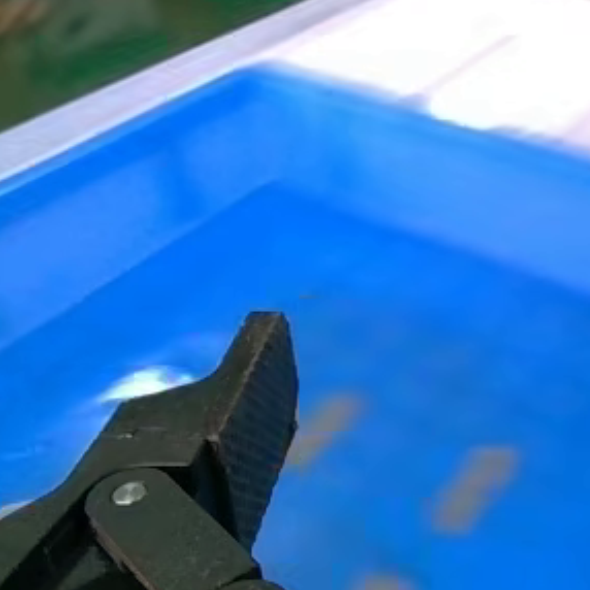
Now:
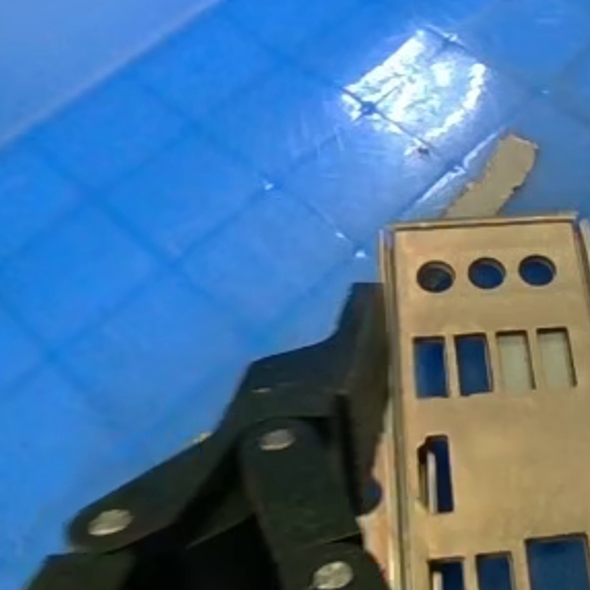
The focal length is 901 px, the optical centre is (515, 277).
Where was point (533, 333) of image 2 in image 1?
hidden
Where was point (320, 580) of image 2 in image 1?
on the gripper
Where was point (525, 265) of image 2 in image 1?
hidden
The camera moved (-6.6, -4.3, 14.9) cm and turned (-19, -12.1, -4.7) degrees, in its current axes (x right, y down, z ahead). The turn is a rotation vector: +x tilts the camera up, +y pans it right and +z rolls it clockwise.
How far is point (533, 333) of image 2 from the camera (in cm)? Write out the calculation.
Same point in image 1: hidden, so can't triangulate
Estimated depth ~ 18.4 cm
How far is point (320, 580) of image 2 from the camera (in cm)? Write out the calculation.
Same point in image 1: it moves with the camera, so can't triangulate
Estimated depth ~ 9.0 cm
